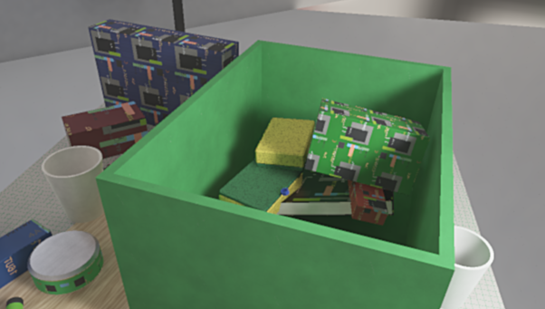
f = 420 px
Input: What's the camera depth reading for the can at (65, 263)?
a) 530 mm b) 1066 mm c) 4312 mm d) 2144 mm
Output: a)
Input: What's the camera depth reading for the cup at (78, 187)?
a) 1430 mm b) 922 mm c) 595 mm d) 2215 mm
Output: c)
Input: What's the camera depth reading for pixel (208, 179)?
a) 1617 mm b) 973 mm c) 352 mm d) 585 mm
Output: d)
Input: What's the camera depth reading for pixel (62, 160)?
a) 3003 mm b) 637 mm c) 1383 mm
Output: b)
Input: What's the camera depth reading for pixel (69, 203)?
a) 287 mm b) 134 mm c) 612 mm
Output: c)
Input: What's the camera depth reading for the sponge at (261, 188)?
a) 956 mm b) 553 mm c) 185 mm d) 320 mm
Output: b)
Input: distance camera pixel (459, 178)
a) 757 mm b) 413 mm
Output: a)
Input: I want to know how far pixel (205, 303) is from the camera.
a) 273 mm b) 418 mm
Output: b)
